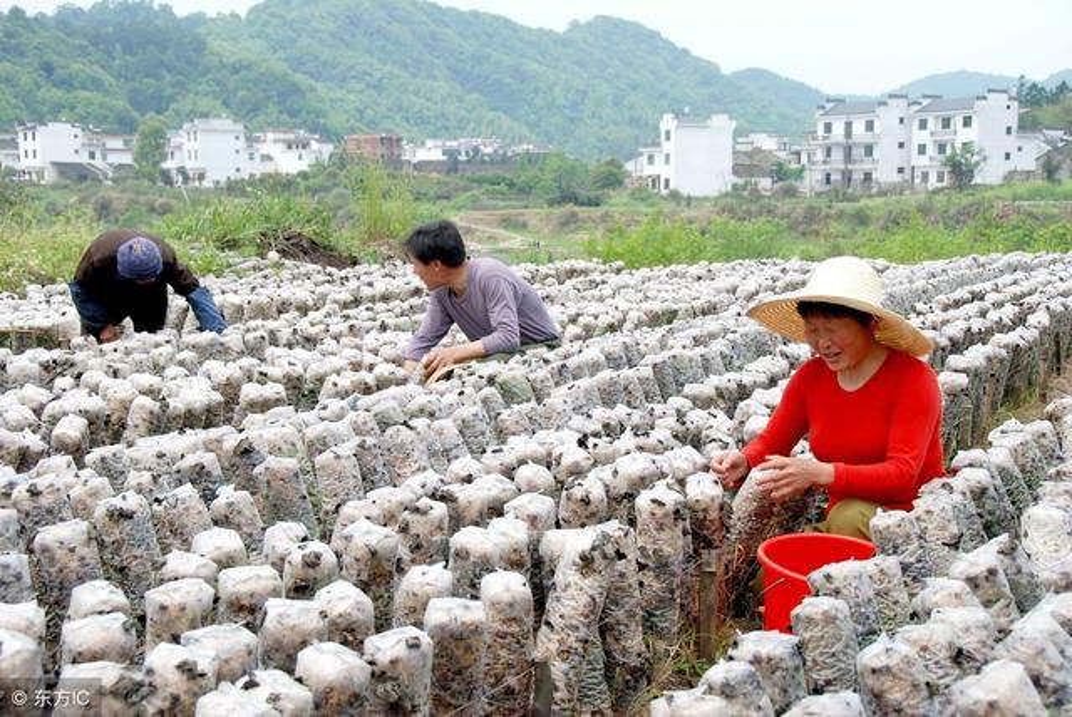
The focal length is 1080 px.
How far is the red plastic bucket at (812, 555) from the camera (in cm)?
326.6
